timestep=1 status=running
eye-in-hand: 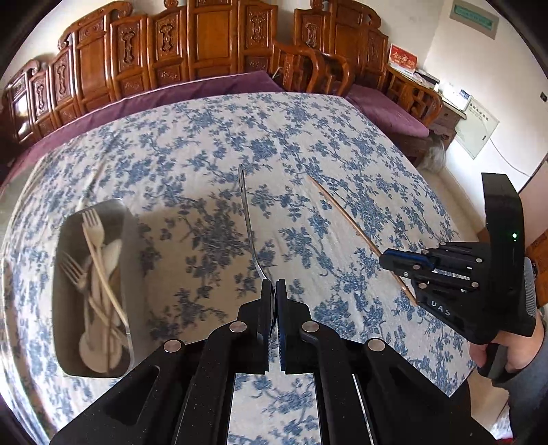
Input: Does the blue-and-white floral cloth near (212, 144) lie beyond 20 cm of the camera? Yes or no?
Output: yes
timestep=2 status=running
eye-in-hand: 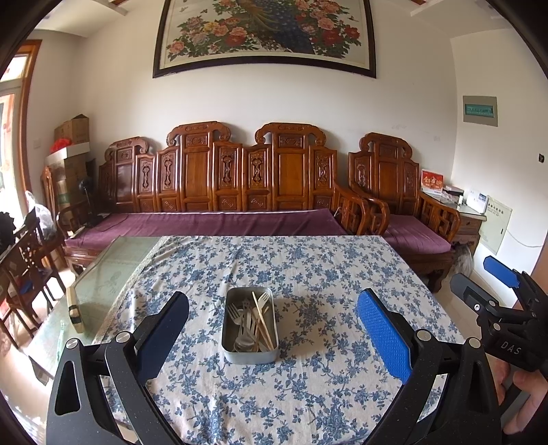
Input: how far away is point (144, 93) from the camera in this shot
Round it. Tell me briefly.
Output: Looks like 122 cm.
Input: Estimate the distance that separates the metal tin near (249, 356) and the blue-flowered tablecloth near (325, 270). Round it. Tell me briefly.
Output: About 43 cm apart.
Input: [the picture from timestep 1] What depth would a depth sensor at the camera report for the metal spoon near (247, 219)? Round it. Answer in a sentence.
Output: It's 28 cm away.
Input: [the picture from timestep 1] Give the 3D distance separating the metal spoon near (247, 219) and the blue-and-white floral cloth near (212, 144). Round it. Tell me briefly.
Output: Around 18 cm, point to point.
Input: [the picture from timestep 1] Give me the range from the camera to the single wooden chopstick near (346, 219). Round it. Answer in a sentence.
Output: Its depth is about 29 cm.
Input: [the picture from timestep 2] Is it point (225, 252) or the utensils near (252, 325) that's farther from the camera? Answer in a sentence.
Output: The more distant is point (225, 252).
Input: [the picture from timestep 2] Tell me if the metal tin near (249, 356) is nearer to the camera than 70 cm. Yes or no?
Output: yes
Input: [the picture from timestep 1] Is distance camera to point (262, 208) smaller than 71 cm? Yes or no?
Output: yes
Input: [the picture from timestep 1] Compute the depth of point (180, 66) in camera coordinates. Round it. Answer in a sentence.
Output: That's 76 cm.
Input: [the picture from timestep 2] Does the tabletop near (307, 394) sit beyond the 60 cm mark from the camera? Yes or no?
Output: no
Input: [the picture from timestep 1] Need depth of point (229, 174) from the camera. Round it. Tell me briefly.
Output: 32 cm.
